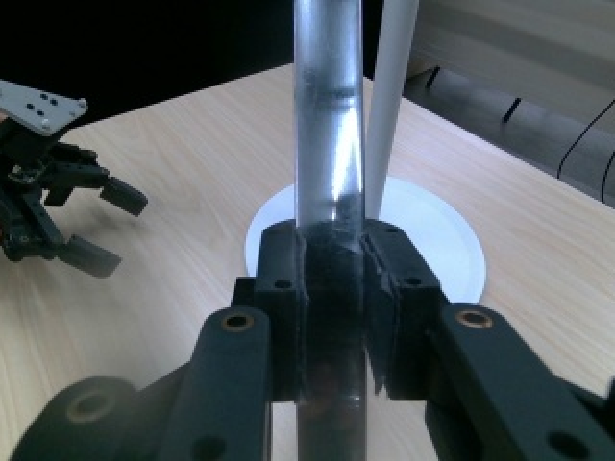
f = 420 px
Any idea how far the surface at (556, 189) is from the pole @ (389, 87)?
0.289 m
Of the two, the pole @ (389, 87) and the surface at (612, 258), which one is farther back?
the surface at (612, 258)
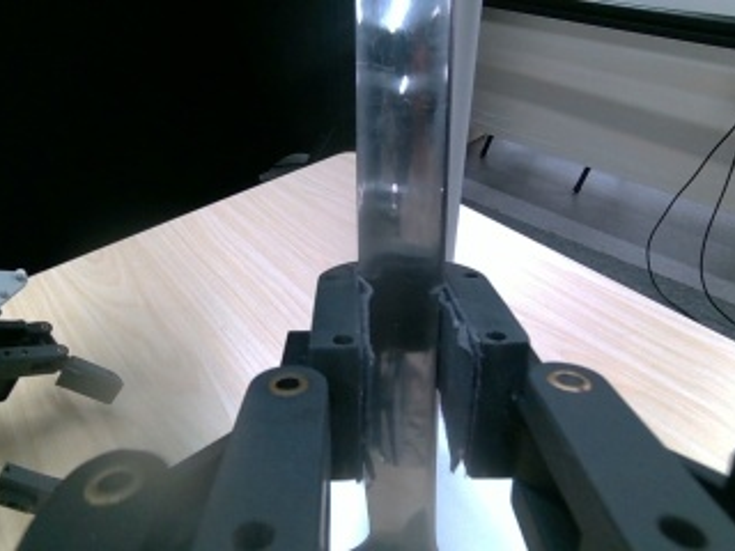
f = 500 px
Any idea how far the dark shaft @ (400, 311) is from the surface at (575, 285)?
0.407 m
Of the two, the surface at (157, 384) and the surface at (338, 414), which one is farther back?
the surface at (157, 384)
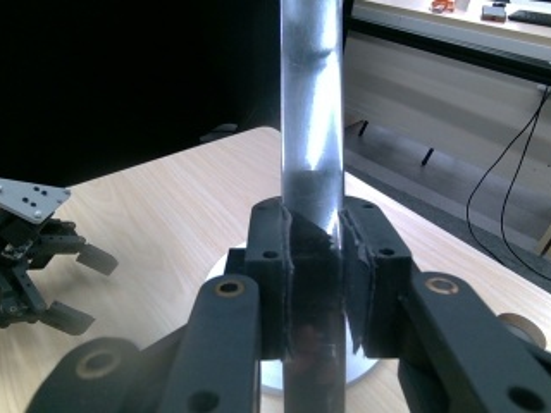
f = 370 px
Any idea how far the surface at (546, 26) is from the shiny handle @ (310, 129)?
1.482 m
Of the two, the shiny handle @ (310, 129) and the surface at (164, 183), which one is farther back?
the surface at (164, 183)
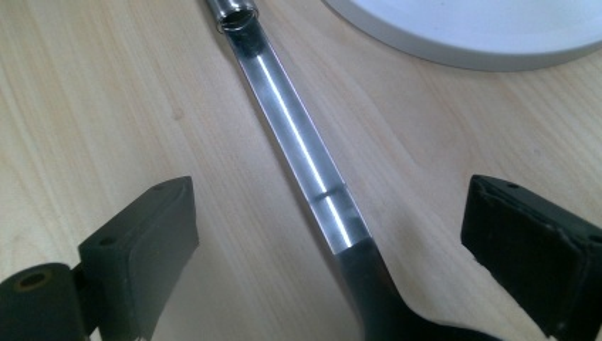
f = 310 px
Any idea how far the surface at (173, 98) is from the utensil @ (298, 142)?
0.063 m
